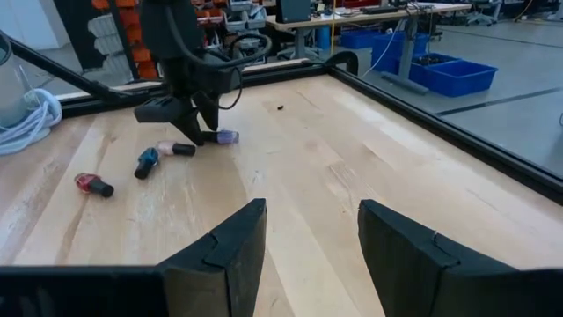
From the camera's view, the hand is located, with respect to the teal bottle near 146,162, on the right.
Measured along the camera's axes, the move that sends the pink bottle near 172,149 to where the teal bottle near 146,162 is comes to 2.4cm left, 1.9cm down and 3.2cm back.
